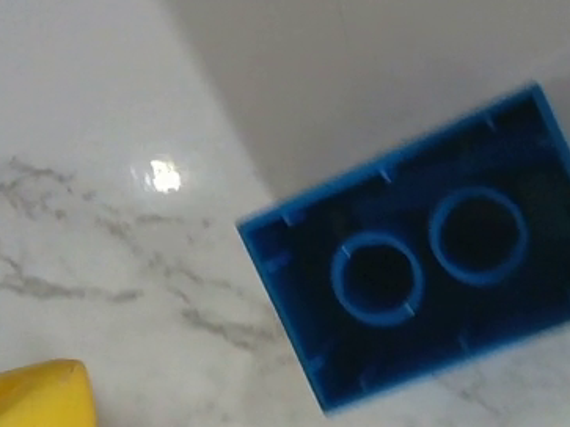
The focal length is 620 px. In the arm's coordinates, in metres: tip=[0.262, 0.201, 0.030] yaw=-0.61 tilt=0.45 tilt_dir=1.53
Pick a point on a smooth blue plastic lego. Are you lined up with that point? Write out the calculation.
Smooth blue plastic lego: at (438, 244)
Where the gripper would land: (360, 397)
Offset right in the picture: about 0.012 m
Offset up in the picture: about 0.024 m
Picture right, in the arm's axes = (cos(yaw), sin(yaw)) = (cos(-0.61), sin(-0.61)) = (0.820, -0.573)
Picture up, in the arm's axes = (-sin(yaw), cos(yaw)) = (0.573, 0.820)
Move = offset right * picture right + offset up * picture up = 0.012 * (0.820, -0.573) + 0.024 * (0.573, 0.820) = (0.024, 0.013) m
Goal = tip + move = (0.262, 0.201) + (0.024, 0.013) = (0.286, 0.214) m
Distance to move = sqrt(0.024^2 + 0.013^2) = 0.027 m
Lined up (within 0.02 m)? 0.027 >= 0.02, so no
